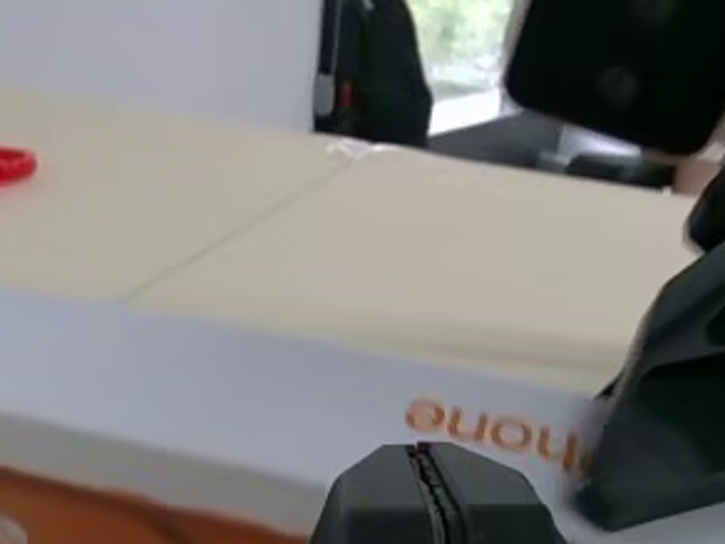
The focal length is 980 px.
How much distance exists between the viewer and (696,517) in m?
0.109

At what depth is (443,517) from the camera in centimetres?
7.3

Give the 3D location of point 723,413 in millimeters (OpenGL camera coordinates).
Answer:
(42, -17, -115)

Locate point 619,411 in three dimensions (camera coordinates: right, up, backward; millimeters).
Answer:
(30, -17, -116)

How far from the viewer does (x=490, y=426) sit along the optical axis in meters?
0.120

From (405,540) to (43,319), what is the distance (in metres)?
0.087

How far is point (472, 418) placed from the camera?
12.2 centimetres

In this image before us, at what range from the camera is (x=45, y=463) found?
0.127m

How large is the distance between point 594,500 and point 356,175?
0.536 meters

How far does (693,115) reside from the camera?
0.194 metres

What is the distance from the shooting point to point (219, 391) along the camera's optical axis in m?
0.127

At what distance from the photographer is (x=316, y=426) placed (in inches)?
4.80

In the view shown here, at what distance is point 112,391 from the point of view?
127mm

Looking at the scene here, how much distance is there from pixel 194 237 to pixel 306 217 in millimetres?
74

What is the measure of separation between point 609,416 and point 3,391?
0.078 m

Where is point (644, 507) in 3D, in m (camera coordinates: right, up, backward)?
(0.031, -0.026, -0.106)
